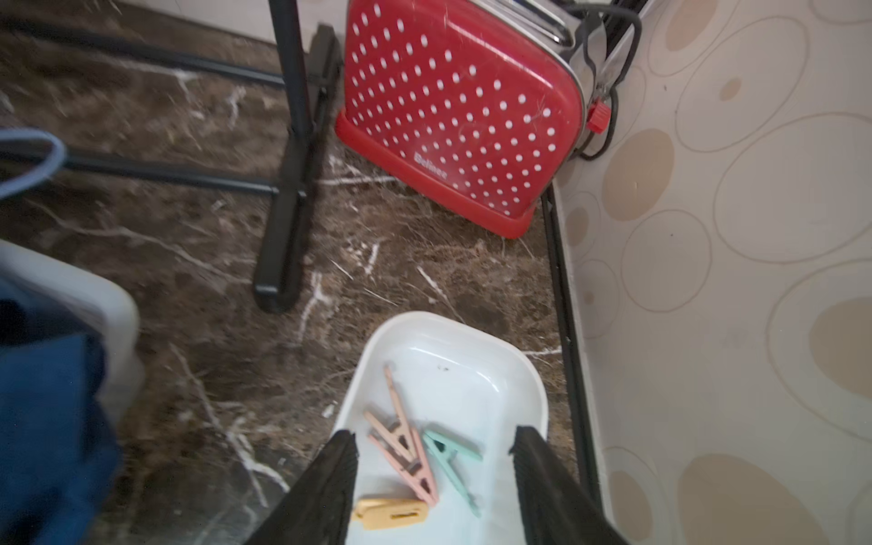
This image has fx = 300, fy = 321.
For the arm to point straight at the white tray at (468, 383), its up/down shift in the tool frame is 15 centimetres down.
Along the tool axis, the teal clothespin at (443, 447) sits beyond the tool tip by 12 centimetres.
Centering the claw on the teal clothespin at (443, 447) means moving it 1 centimetre right and 18 centimetres down.
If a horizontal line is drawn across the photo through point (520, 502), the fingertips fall above it.
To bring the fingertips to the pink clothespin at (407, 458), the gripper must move 3 centimetres left, 17 centimetres down and 11 centimetres forward.
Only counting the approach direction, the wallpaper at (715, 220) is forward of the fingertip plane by 21 centimetres.
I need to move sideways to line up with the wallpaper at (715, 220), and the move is 26 centimetres right.
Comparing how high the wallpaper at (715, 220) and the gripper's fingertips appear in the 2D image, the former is higher.
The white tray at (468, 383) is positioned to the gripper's right.
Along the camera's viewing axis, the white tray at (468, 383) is 31 centimetres out.
